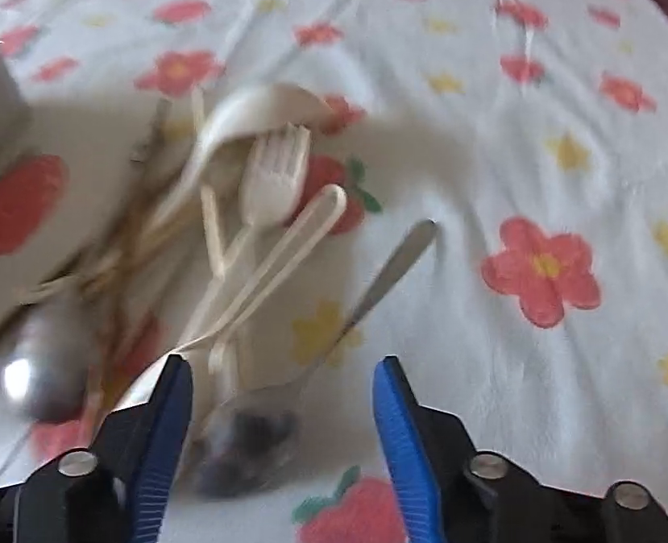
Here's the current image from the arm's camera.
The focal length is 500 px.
Operator: From where the camera stands, is the spot at (153, 411) or the spot at (566, 335) closer? Answer in a sentence.
Robot: The spot at (153, 411) is in front.
Operator: Estimate the distance between the camera and the small metal spoon at (254, 434). Measure in cm. Tell me briefly.
Robot: Close to 14.3 cm.
Operator: Say the depth of the spot at (491, 158). Measure in cm. Tell me briefly.
Robot: Estimated at 24.1 cm.
Operator: How far from the small metal spoon at (254, 434) is the spot at (415, 479)? Measure in cm. Tell me briefly.
Robot: Straight line: 7.3 cm.
Operator: Less than 10 cm from the camera: is that where the spot at (659, 281) is? Return a boolean.
Robot: false
